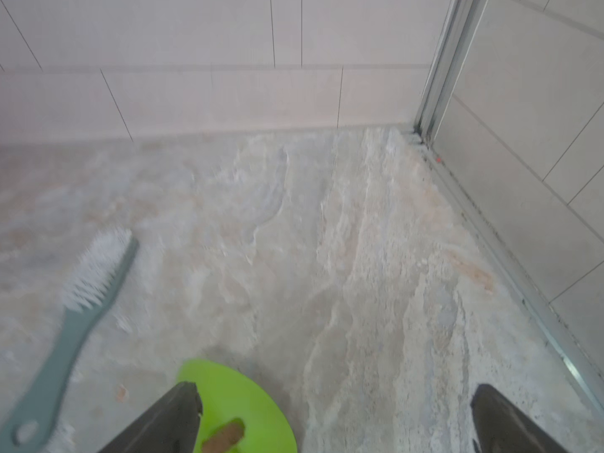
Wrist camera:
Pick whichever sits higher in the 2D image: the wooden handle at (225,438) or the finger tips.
the finger tips
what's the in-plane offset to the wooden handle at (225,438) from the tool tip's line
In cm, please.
left: 7.0cm, down: 10.4cm
